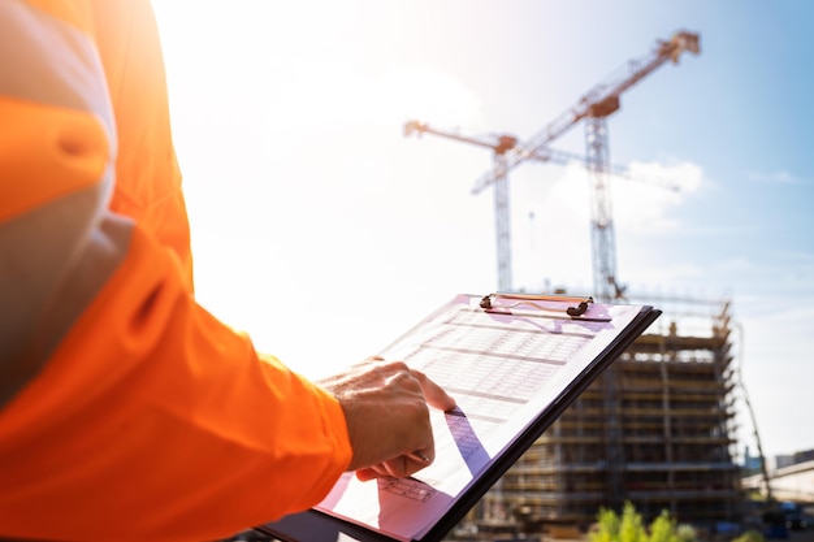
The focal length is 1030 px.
Prompt: how long is the black clipboard clip
Use millimetres. Digits only.
Response: 115

